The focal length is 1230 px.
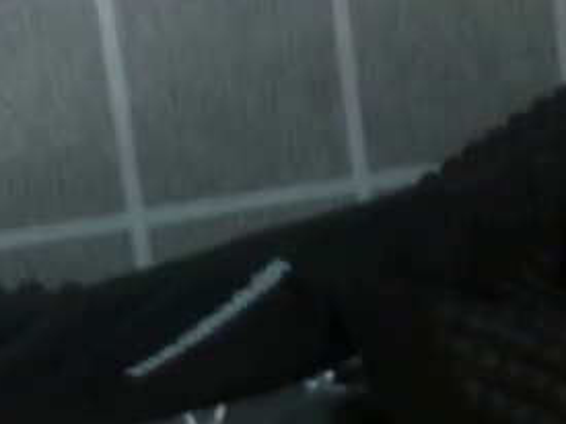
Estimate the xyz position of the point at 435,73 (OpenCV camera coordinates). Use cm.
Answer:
(2.6, -2.4, 21.5)

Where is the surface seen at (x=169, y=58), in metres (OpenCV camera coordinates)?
(-0.019, -0.025, 0.203)

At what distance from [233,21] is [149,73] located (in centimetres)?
1.7

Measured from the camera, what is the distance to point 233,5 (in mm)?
206

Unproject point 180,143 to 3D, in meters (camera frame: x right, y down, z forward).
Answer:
(-0.017, -0.011, 0.204)

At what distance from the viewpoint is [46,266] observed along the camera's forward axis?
199 mm

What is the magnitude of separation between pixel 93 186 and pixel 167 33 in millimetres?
28

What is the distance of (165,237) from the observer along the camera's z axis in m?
0.204

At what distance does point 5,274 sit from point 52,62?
0.035 metres

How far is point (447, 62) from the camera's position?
8.50 inches

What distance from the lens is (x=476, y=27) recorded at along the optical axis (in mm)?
217

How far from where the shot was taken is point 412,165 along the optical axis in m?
0.215

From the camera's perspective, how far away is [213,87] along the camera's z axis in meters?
0.205

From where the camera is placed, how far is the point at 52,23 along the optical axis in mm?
198

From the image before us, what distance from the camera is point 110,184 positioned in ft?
0.660
